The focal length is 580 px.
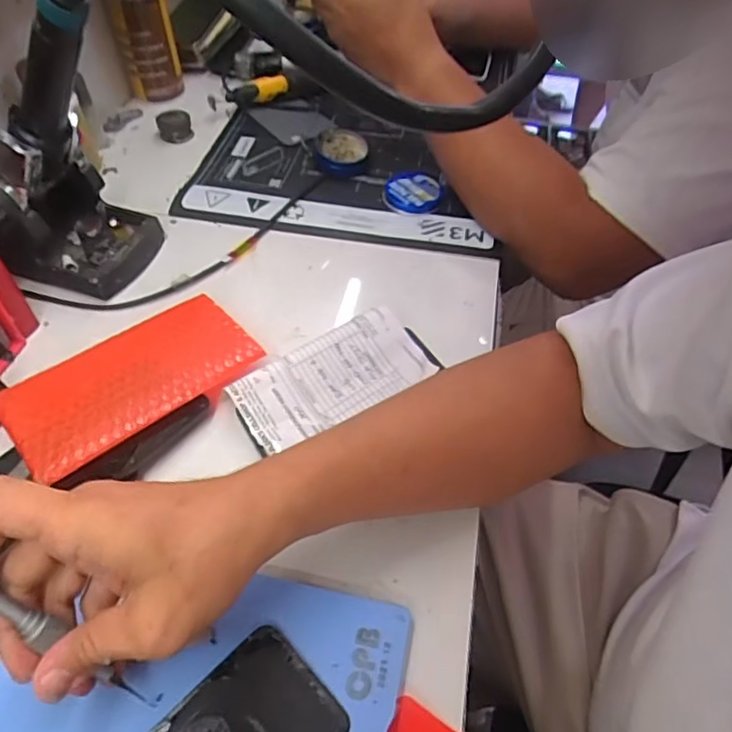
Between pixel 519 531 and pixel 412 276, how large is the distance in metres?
0.269

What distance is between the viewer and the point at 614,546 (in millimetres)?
527

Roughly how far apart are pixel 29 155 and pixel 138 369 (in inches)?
7.43

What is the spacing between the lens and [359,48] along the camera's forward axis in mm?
591

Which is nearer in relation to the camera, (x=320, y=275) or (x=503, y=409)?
(x=503, y=409)

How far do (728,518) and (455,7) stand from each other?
28.83 inches

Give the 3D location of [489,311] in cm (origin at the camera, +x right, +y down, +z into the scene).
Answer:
(11.2, -5.0, 51.9)

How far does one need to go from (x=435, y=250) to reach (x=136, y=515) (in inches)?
15.44

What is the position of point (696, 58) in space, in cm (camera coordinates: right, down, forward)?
(29.2, -27.1, 50.0)

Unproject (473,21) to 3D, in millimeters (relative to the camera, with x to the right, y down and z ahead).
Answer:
(150, -479, 791)

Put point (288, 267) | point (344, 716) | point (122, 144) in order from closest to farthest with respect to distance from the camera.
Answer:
point (344, 716) → point (288, 267) → point (122, 144)

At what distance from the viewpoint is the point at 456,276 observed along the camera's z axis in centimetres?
54.2

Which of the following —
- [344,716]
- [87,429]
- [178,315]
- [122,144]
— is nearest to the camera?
[344,716]

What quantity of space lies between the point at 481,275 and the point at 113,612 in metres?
0.402

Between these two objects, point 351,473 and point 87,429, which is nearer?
point 351,473

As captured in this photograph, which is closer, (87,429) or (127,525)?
(127,525)

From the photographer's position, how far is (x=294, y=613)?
1.132ft

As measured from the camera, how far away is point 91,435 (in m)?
0.395

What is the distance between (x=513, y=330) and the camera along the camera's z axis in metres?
0.807

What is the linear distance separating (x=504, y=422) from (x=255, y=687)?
207mm

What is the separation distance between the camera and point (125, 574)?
0.851ft

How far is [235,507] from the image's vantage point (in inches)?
11.29

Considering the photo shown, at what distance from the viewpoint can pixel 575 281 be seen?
55.5 cm
